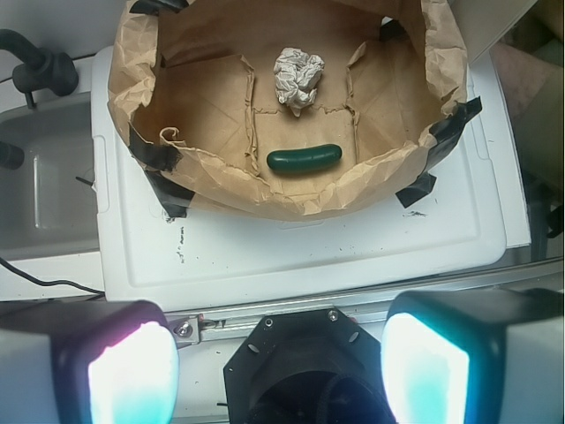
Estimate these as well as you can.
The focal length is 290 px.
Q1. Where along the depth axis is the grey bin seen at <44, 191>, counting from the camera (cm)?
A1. 37.7

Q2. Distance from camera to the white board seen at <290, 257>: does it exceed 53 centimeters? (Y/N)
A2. N

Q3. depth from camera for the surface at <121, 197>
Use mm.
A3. 300

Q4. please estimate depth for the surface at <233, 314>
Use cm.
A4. 28.5

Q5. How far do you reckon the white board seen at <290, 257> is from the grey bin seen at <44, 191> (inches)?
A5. 13.7

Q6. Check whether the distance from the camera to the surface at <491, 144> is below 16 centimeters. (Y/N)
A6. N

